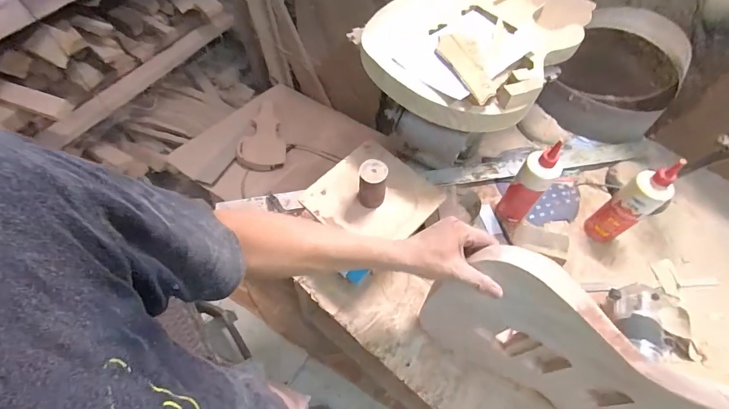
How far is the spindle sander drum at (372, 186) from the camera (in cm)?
63.7
